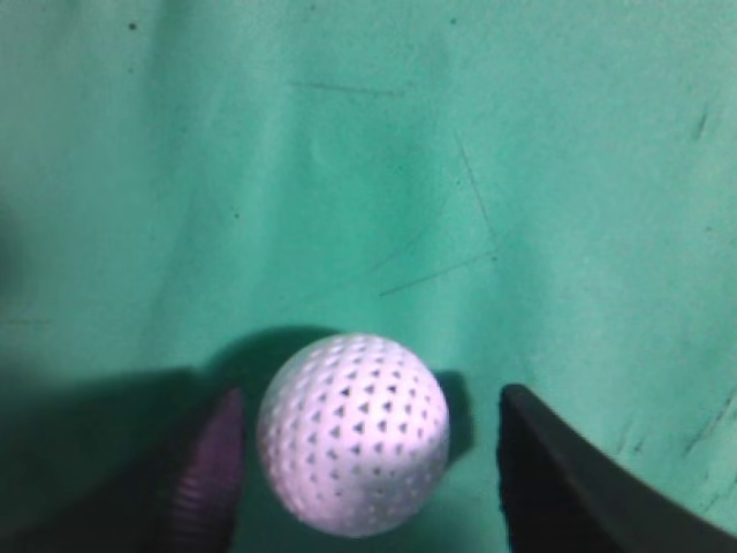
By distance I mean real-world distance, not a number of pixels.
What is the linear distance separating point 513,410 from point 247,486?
0.256 ft

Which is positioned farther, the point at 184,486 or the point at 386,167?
the point at 386,167

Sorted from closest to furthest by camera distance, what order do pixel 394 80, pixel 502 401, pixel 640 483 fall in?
pixel 640 483, pixel 502 401, pixel 394 80

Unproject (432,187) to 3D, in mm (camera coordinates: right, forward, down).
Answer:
(15, 137, -17)

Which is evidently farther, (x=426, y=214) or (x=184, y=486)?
(x=426, y=214)

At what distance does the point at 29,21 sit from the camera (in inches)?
5.48

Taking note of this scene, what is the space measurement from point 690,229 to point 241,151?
0.11 m

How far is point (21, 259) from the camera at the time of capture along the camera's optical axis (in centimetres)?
14.6

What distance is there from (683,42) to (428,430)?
0.10 m

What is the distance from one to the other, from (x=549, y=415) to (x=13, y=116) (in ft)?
0.47

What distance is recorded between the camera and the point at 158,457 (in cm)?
8.2

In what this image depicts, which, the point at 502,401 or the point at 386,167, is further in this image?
the point at 386,167

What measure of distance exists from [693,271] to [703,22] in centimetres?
5.7

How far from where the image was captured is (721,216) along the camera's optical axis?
0.13m

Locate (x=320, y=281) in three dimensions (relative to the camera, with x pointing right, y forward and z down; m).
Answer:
(-0.013, 0.141, 0.006)

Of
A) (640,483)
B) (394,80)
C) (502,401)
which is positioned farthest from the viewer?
(394,80)

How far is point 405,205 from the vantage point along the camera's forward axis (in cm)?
13.8

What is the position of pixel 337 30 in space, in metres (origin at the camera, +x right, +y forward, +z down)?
(-0.008, 0.135, -0.054)

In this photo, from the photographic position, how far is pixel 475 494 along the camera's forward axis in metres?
0.14

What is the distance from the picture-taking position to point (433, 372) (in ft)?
0.46

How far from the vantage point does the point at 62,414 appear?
0.15m

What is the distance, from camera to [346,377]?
112 mm

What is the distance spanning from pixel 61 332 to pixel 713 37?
173 millimetres
